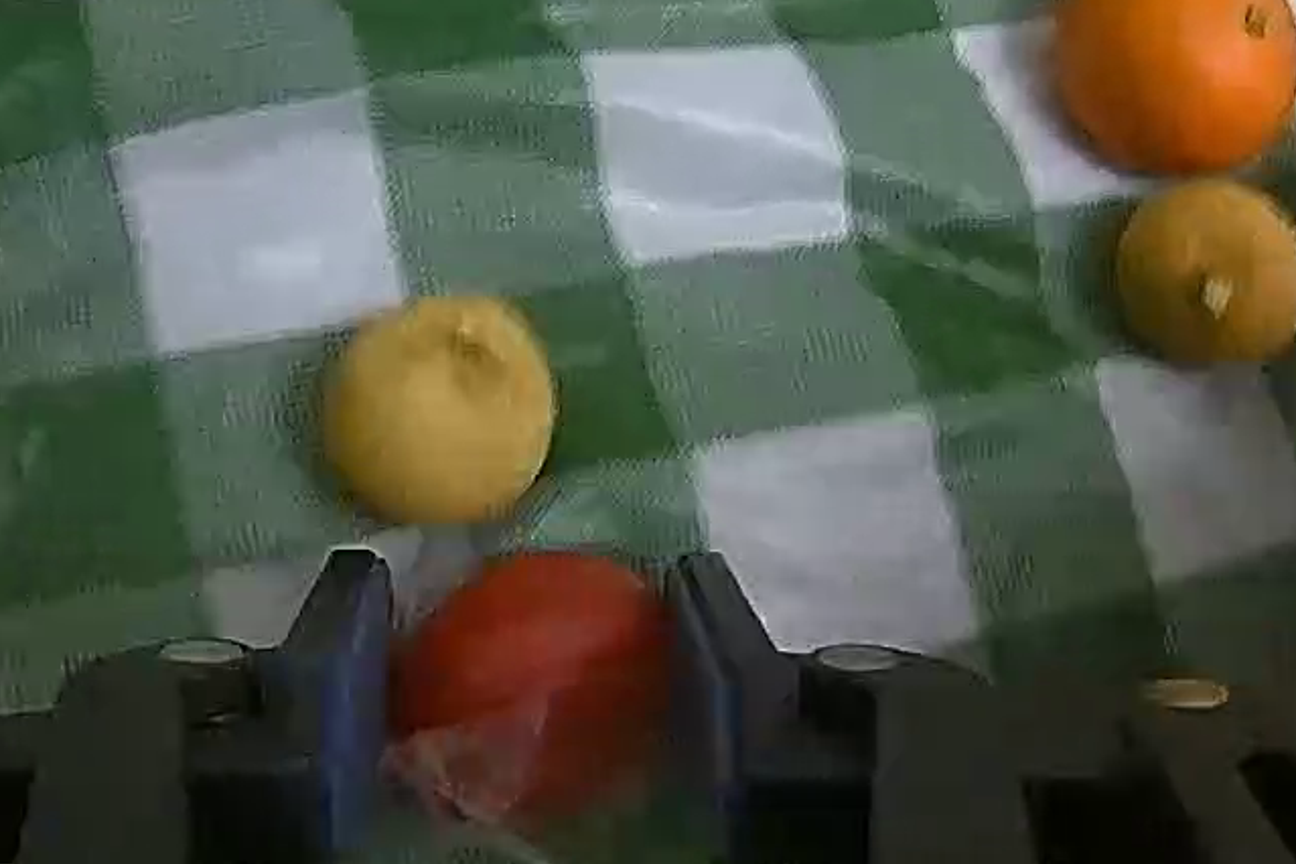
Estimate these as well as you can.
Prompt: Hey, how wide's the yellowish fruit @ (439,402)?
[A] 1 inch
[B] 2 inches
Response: A

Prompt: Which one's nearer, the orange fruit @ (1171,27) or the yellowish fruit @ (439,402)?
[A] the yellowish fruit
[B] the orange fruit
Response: A

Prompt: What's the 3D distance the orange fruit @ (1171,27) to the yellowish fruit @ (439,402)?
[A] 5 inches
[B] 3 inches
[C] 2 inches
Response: A

